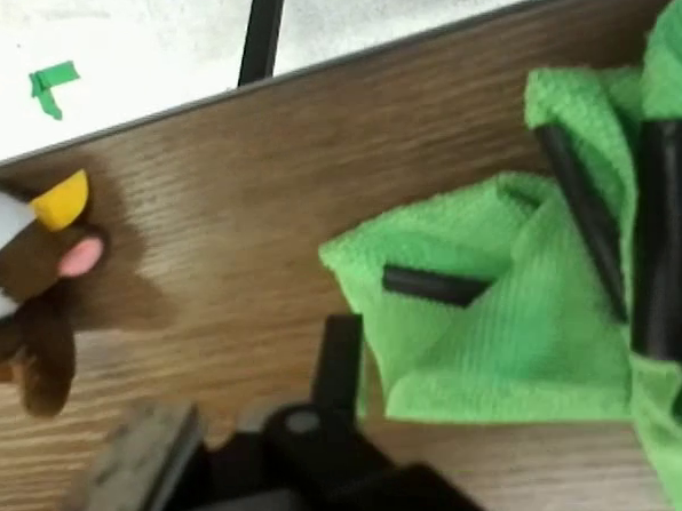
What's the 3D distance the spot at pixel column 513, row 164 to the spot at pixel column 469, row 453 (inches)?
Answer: 3.5 inches
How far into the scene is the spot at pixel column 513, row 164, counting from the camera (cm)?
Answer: 19.9 centimeters
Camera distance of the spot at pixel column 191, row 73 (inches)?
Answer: 38.8 inches
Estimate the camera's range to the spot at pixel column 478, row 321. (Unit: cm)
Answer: 19.0 centimeters
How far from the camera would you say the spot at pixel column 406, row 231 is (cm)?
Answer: 20.4 centimeters
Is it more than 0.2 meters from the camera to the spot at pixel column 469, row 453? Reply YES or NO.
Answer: YES
